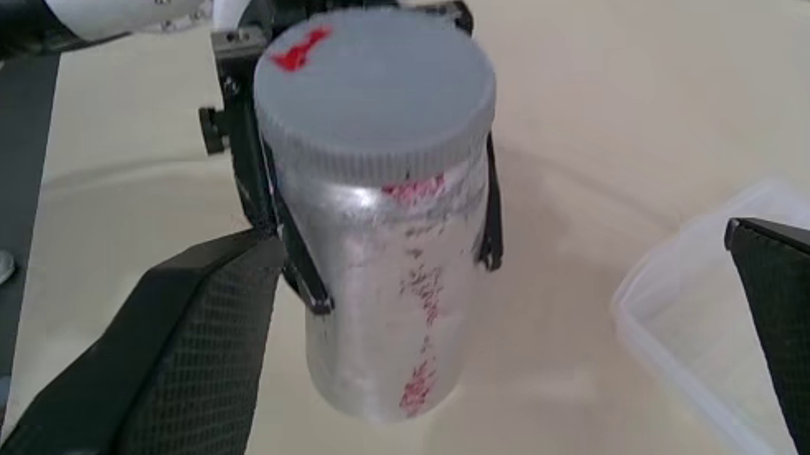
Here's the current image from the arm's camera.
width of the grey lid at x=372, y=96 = 47 mm
